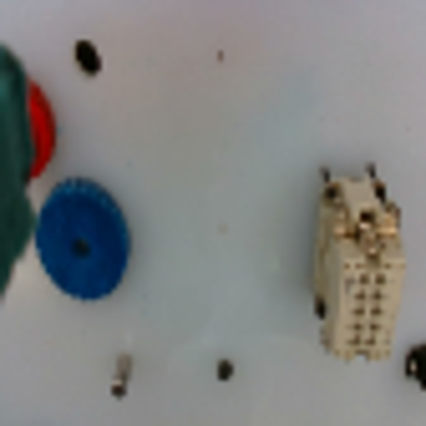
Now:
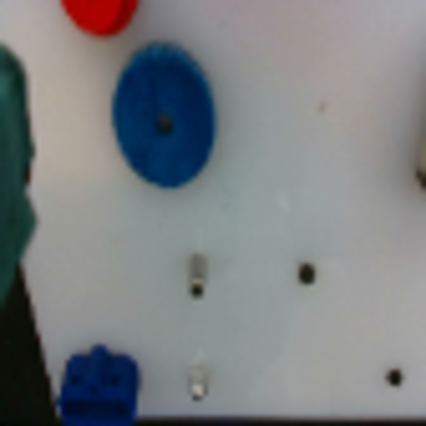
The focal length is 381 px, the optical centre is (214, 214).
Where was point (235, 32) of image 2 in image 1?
out of view
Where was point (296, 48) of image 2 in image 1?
out of view
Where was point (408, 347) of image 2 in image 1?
out of view
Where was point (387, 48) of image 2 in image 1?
out of view
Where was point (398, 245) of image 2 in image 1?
out of view
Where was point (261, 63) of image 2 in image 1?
out of view
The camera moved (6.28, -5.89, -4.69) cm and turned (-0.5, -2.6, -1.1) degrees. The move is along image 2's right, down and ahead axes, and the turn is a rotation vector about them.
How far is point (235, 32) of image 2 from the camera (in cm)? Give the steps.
Match in image 1: out of view, so can't triangulate
Estimated depth ≈ 30.4 cm
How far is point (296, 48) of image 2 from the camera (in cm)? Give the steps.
Match in image 1: out of view, so can't triangulate
Estimated depth ≈ 30.4 cm
